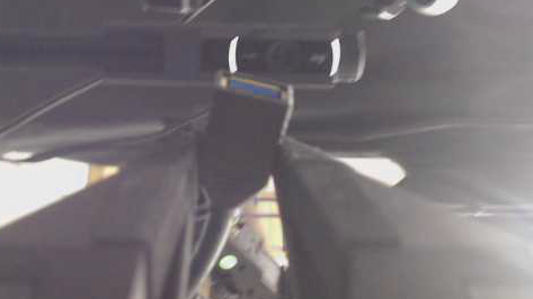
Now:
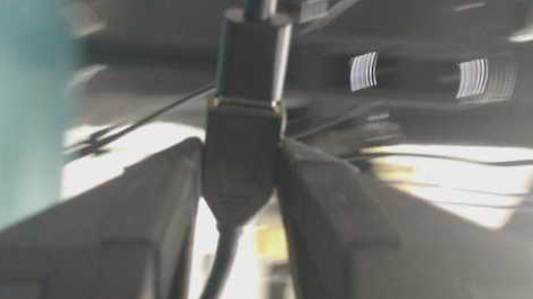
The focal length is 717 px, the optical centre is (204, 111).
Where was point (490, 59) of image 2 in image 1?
[342, 39]
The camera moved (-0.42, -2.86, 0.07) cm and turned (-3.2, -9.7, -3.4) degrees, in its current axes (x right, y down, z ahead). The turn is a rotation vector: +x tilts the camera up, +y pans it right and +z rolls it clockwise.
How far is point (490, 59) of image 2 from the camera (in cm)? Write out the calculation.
In image 1: (342, 39)
Lens distortion: small
Without the rotation = (342, 39) rotated by (3.2, 9.7, 3.4) degrees = (480, 6)
Parallax in y = 6 - 59 = -53 px
Pixels from centre = 6 - 111 = -105 px
Depth = (focal length * move down - pixels from centre * move ahead) / parallax = (717 * (-2.86) - (-105) * 0.07) / (-53) = (-2050.62 - (-7.35)) / (-53) = -2043.27 / (-53) = 38.6 cm
